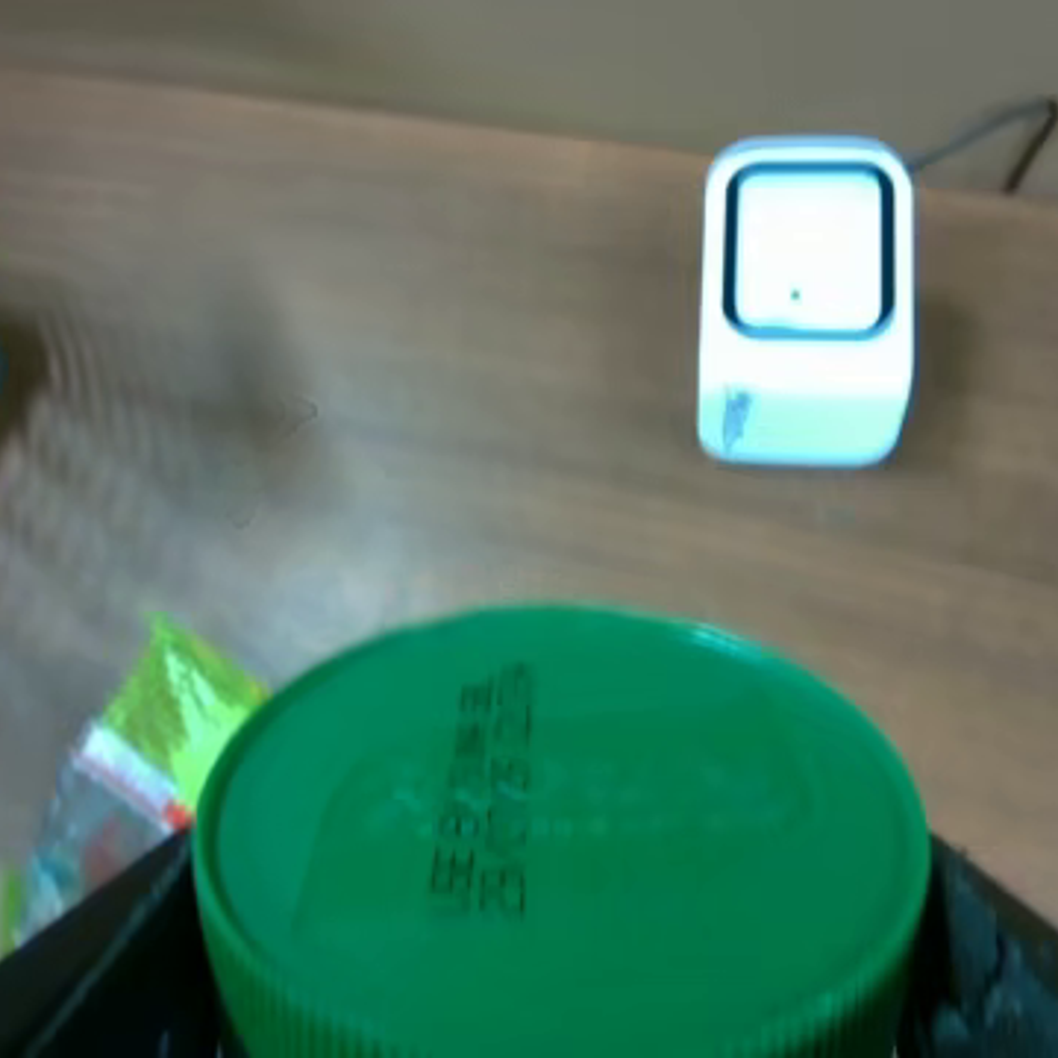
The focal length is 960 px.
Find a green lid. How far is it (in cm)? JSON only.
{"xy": [562, 824], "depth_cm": 7.9}
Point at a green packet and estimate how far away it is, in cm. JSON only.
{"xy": [133, 777], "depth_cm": 37.3}
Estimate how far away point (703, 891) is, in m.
0.073
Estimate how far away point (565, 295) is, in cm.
51.4
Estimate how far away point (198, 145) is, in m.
0.607
